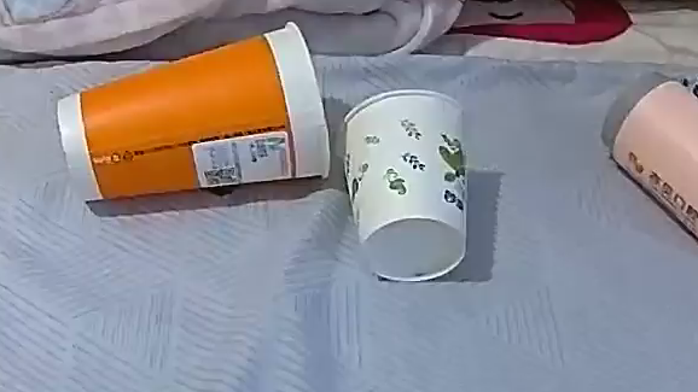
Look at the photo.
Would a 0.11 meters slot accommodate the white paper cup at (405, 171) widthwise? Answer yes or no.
Yes.
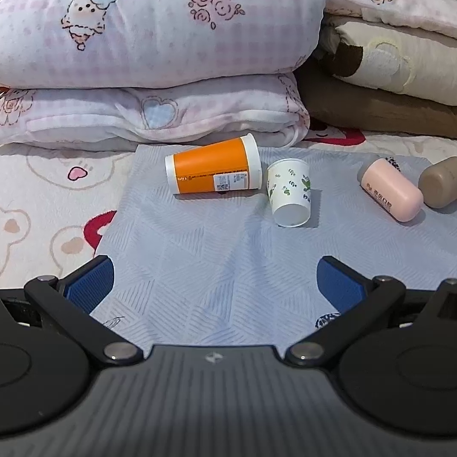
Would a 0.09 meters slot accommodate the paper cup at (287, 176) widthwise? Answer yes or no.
Yes.
